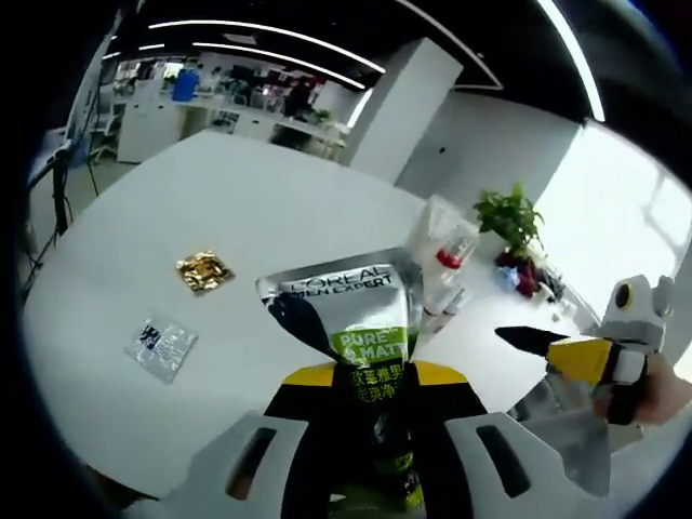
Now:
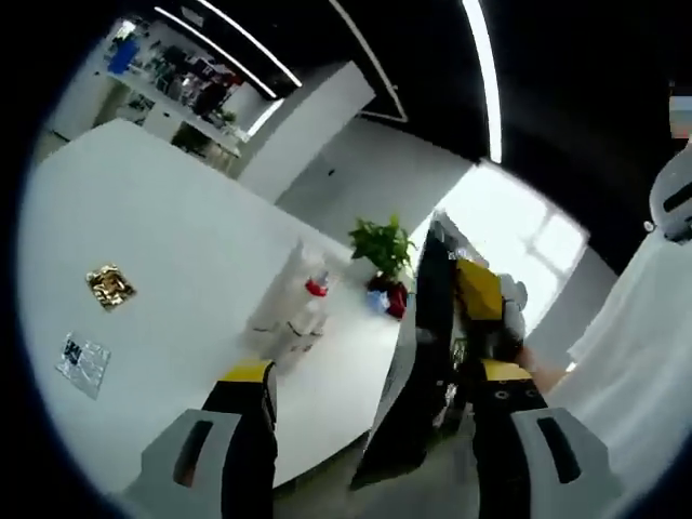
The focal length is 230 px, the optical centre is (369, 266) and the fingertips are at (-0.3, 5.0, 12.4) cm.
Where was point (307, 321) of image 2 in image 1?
[439, 298]
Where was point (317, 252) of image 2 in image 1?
[447, 220]
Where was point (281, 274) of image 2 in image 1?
[405, 246]
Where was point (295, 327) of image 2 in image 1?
[426, 304]
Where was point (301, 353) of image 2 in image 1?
[430, 335]
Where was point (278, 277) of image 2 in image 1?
[401, 250]
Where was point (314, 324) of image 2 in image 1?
[447, 302]
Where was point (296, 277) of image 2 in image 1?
[424, 248]
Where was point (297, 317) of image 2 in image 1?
[428, 293]
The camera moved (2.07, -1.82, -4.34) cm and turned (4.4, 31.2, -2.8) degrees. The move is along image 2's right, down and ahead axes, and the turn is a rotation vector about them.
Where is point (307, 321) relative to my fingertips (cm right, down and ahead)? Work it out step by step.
Same point in image 1: (439, 298)
Lens distortion: small
Corrected for the turn = (439, 298) rotated by (-4.4, -31.2, 2.8) degrees = (308, 316)
Parallax in y = 316 - 321 = -5 px, too small to triangulate
Estimated depth ≈ 28.4 cm
Right of the camera ≈ -8.0 cm
Down from the camera ≈ 7.1 cm
Offset = (right, down, depth) - fingertips = (-8.0, 7.1, 28.4) - (-0.3, 5.0, 12.4) = (-7.7, 2.1, 16.0) cm
Between the fingers? no
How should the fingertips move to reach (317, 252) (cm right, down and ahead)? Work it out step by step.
Same point in image 1: (447, 220)
Lens distortion: too large to triangulate
Estimated depth ≈ 29.8 cm
Right of the camera ≈ -6.9 cm
Down from the camera ≈ -1.9 cm
Offset = (right, down, depth) - fingertips = (-6.9, -1.9, 29.8) - (-0.3, 5.0, 12.4) = (-6.6, -6.9, 17.4) cm
Between the fingers? no
